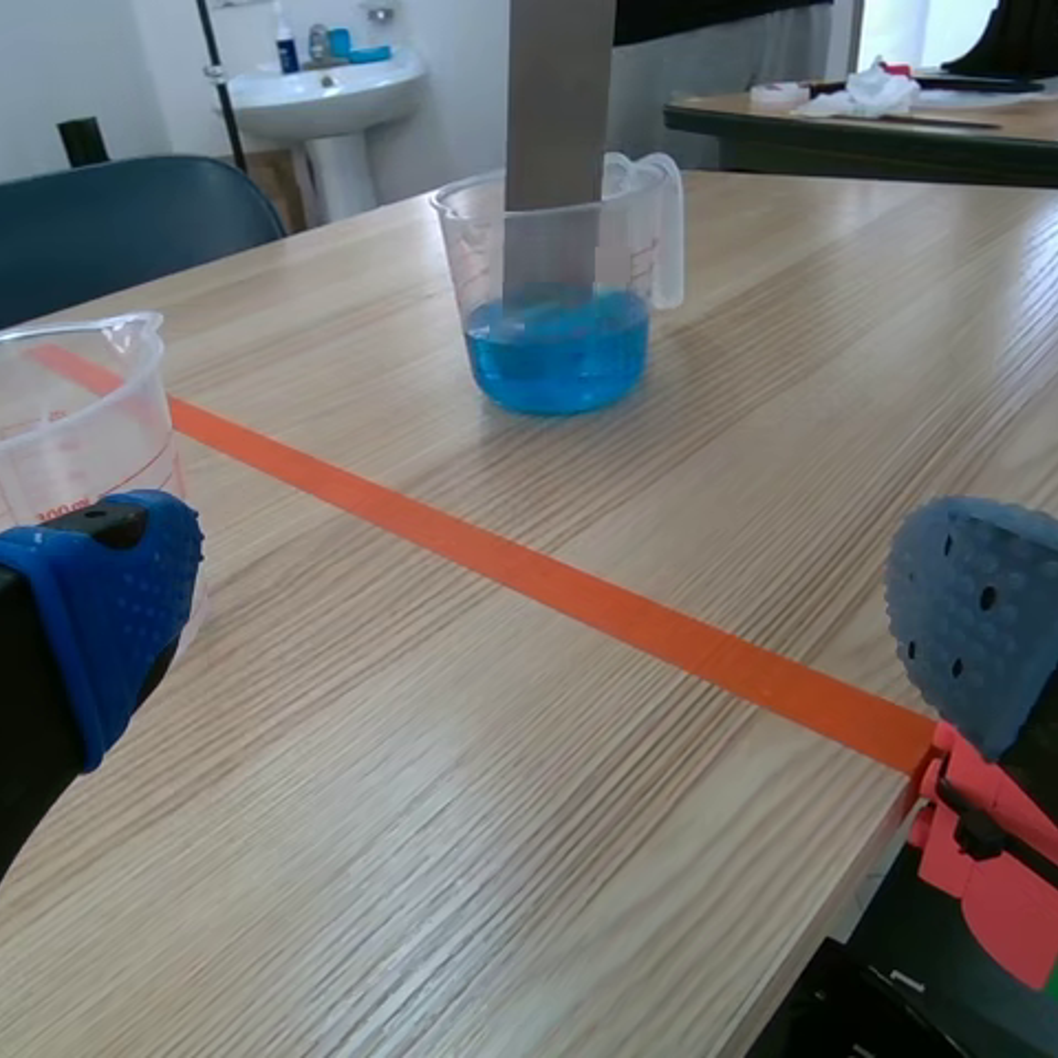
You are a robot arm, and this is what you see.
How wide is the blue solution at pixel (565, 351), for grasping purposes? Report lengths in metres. Around 0.072 metres
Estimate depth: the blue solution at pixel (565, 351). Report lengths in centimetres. Around 34.1 centimetres
